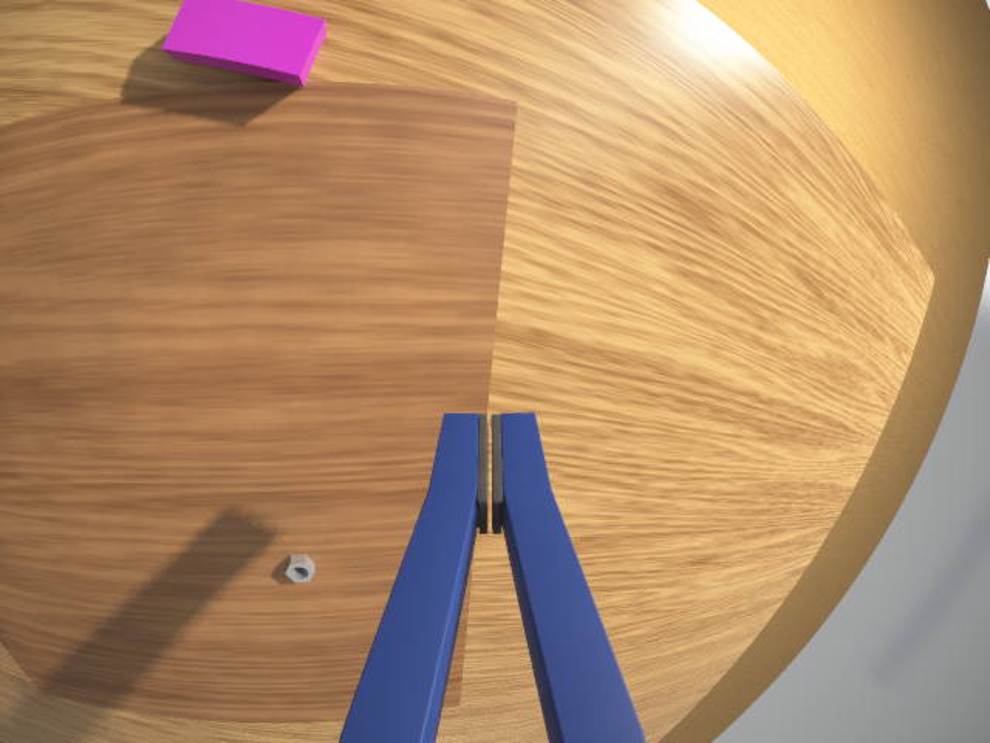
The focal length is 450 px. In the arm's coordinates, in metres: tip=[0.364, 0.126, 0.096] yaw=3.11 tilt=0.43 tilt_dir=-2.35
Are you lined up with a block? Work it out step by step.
Block: at (246, 39)
Where the gripper would land: (444, 362)
Offset right in the picture ≈ -0.069 m
Offset up in the picture ≈ 0.125 m
Picture right, in the arm's axes = (cos(yaw), sin(yaw)) = (cos(3.11), sin(3.11)) = (-1.000, 0.032)
Picture up, in the arm's axes = (-sin(yaw), cos(yaw)) = (-0.032, -1.000)
Move = offset right × picture right + offset up × picture up = -0.069 × (-1.000, 0.032) + 0.125 × (-0.032, -1.000) = (0.065, -0.127) m
Target = tip + move = (0.364, 0.126) + (0.065, -0.127) = (0.429, -0.001) m
Distance to move = √(0.065² + (-0.127)²) = 0.143 m
Lined up (within 0.02 m)? 0.143 ≥ 0.02, so no
